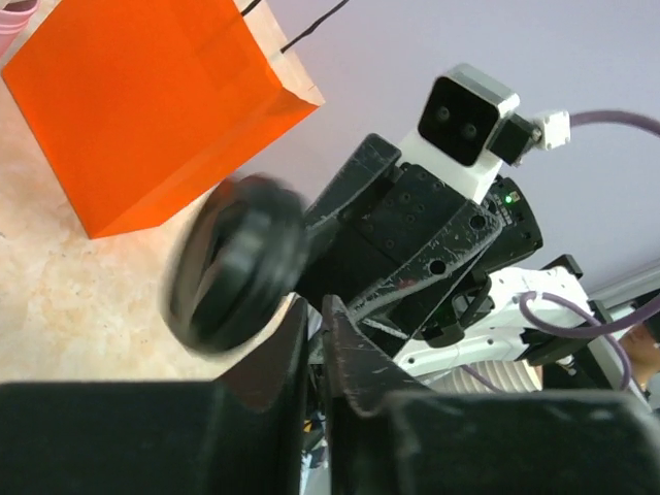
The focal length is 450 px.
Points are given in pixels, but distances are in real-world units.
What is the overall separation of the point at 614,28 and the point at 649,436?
768 millimetres

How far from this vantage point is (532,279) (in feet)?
1.525

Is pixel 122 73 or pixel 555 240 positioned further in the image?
pixel 555 240

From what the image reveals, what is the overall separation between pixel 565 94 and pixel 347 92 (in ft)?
1.068

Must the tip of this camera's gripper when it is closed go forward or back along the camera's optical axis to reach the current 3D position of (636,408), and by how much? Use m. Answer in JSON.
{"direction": "back", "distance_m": 0.116}

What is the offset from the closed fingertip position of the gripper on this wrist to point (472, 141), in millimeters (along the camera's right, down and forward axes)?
(83, -77, 96)

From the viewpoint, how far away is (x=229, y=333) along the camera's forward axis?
0.179 metres

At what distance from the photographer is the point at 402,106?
0.697 m

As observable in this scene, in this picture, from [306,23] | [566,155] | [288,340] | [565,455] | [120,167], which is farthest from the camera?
[566,155]

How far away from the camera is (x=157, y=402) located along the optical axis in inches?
1.52

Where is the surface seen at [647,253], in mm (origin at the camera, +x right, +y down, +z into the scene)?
(562, 10, 800)

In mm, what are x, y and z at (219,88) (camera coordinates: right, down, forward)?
(-97, -139, 385)

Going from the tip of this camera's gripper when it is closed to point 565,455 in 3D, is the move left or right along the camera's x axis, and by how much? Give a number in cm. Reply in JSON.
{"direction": "right", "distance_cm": 2.1}

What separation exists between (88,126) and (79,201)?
80mm

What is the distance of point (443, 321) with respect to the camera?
0.359m

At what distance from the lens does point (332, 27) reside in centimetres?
66.4

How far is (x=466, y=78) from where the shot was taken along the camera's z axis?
24.0 centimetres

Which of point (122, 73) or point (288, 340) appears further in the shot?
point (122, 73)

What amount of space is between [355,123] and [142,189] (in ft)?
1.281

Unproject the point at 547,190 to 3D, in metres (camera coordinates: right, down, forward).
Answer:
(0.370, -0.098, 0.769)

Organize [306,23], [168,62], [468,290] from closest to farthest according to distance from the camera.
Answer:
[468,290] < [168,62] < [306,23]

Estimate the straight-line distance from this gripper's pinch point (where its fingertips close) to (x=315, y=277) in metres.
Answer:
0.106

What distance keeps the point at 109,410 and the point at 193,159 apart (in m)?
0.404

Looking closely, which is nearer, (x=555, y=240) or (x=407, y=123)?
(x=407, y=123)

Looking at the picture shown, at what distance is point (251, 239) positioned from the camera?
0.177 m

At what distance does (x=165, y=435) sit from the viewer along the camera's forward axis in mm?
37

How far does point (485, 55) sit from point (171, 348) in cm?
58.9
